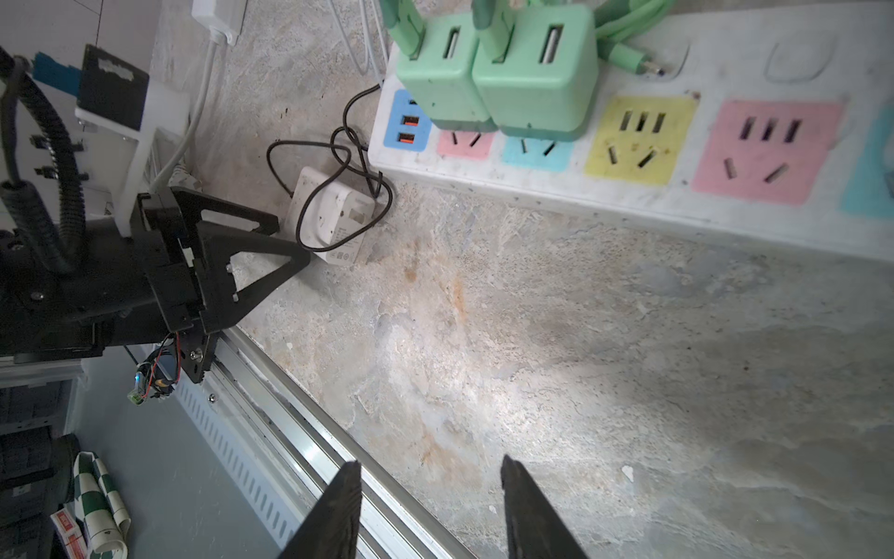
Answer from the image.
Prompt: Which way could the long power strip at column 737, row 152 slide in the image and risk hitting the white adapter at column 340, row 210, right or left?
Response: Left

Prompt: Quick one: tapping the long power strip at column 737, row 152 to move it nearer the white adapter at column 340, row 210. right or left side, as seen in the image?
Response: Right

